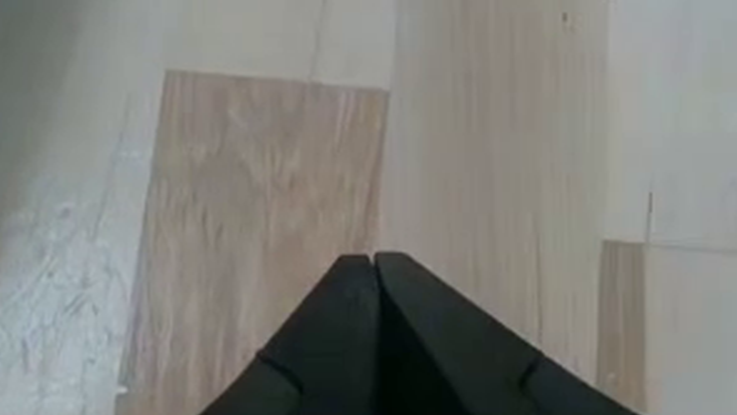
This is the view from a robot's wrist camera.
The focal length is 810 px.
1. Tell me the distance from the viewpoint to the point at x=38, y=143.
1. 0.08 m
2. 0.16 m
2
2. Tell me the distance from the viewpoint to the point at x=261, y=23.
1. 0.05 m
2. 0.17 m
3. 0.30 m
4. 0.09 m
2
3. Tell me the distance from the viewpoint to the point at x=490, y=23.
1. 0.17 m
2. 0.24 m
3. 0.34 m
1
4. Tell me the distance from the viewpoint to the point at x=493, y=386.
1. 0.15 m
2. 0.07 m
2
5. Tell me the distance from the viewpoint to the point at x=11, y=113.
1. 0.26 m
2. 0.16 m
2
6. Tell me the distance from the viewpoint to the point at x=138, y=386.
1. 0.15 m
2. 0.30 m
1
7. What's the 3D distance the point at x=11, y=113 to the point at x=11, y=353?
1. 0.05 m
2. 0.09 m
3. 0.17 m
1
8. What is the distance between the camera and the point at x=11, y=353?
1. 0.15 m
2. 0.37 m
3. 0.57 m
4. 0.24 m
1
